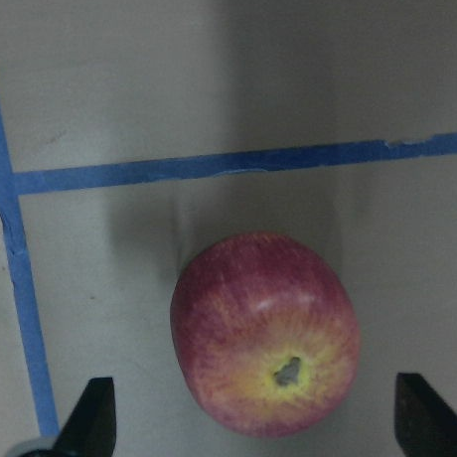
**Determine the displacement, expressed in the gripper frame, that brings the fingertips to the red apple at pixel (265, 330). Measure in cm. Count right and down and forward as positive.**
(0.5, -1.9, 0.4)

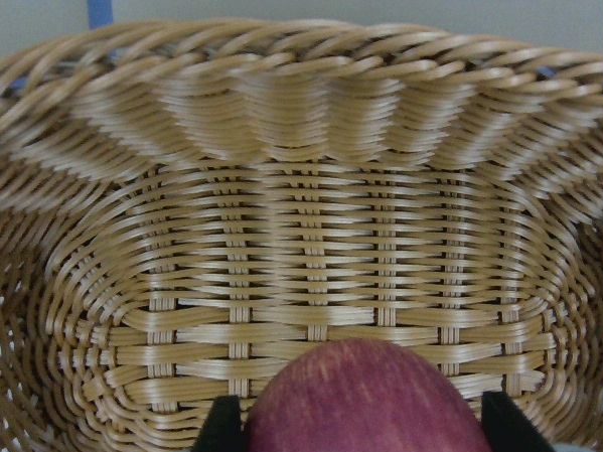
**Determine the displacement, expressed in the gripper frame, that brings the fingertips to the basket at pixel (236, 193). Measure in cm. Use signs: + is right and down and forward.**
(-4.9, -7.3, 4.4)

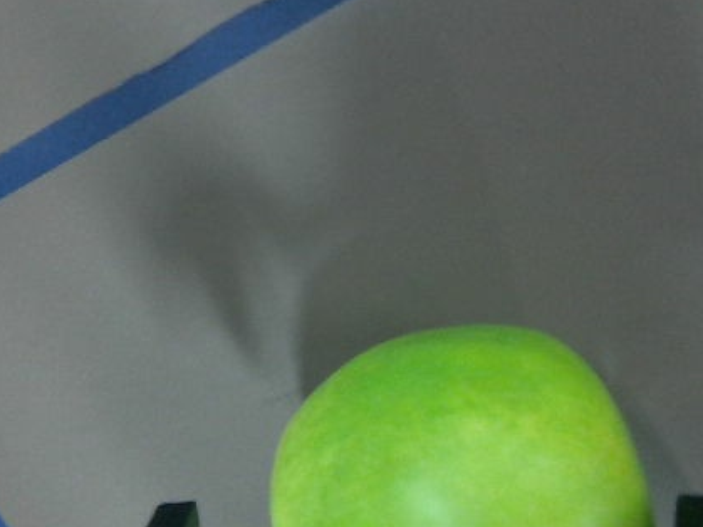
**Determine the displacement, expressed in the gripper frame, that brings the fingertips to the green apple. Measure in cm. Positive means right and down and forward.**
(0.4, -1.1, -1.1)

